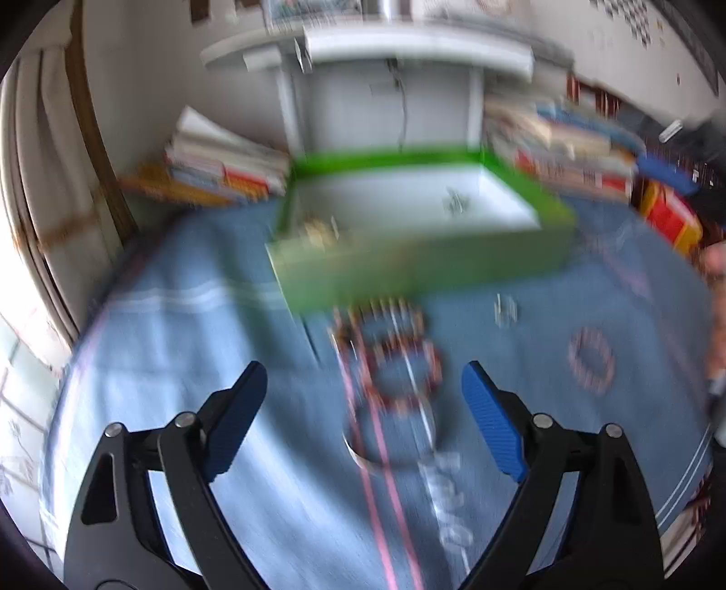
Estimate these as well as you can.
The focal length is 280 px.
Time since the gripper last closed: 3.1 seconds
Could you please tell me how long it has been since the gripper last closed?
It has been 3.1 seconds since the gripper last closed.

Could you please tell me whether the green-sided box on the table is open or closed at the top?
Open at the top

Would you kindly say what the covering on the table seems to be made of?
Fabric

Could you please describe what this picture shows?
A two-fingered gripper is held over a table with a blue covering, on which there are bracelet-like rings and a shallow green and white box, with stacks of books or papers behind.

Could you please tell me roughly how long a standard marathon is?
About 42.2 kilometres

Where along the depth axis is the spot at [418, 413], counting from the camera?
17.2 cm

